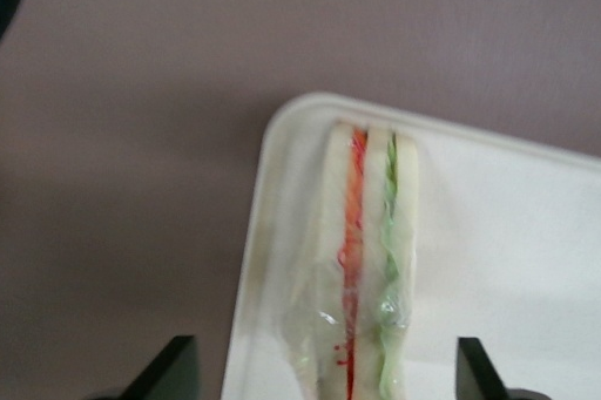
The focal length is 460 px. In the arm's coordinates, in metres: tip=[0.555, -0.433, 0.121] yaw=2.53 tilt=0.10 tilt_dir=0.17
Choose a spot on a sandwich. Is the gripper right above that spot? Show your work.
Sandwich: pixel (362, 282)
Spot straight below the gripper: (343, 293)
Offset right in the image ≈ 0.008 m
Offset up in the image ≈ 0.004 m
Image right, in the arm's axes = (cos(yaw), sin(yaw)) = (cos(2.53), sin(2.53)) = (-0.819, 0.574)
Image up, in the arm's axes = (-sin(yaw), cos(yaw)) = (-0.574, -0.819)
Move = offset right · image right + offset up · image up = 0.008 · (-0.819, 0.574) + 0.004 · (-0.574, -0.819) = (-0.009, 0.001) m
Target = tip + move = (0.555, -0.433) + (-0.009, 0.001) = (0.546, -0.432) m
Length of the move = √((-0.009)² + 0.001²) = 0.009 m
Lined up (within 0.02 m)? 0.009 < 0.02, so yes
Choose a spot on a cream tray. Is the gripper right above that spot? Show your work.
Cream tray: pixel (574, 298)
Spot straight below the gripper: (343, 293)
Offset right in the image ≈ 0.134 m
Offset up in the image ≈ -0.036 m
Image right, in the arm's axes = (cos(yaw), sin(yaw)) = (cos(2.53), sin(2.53)) = (-0.819, 0.574)
Image up, in the arm's axes = (-sin(yaw), cos(yaw)) = (-0.574, -0.819)
Move = offset right · image right + offset up · image up = 0.134 · (-0.819, 0.574) + (-0.036) · (-0.574, -0.819) = (-0.089, 0.106) m
Target = tip + move = (0.555, -0.433) + (-0.089, 0.106) = (0.466, -0.327) m
Length of the move = √((-0.089)² + 0.106²) = 0.138 m
Lined up (within 0.02 m)? 0.138 ≥ 0.02, so no
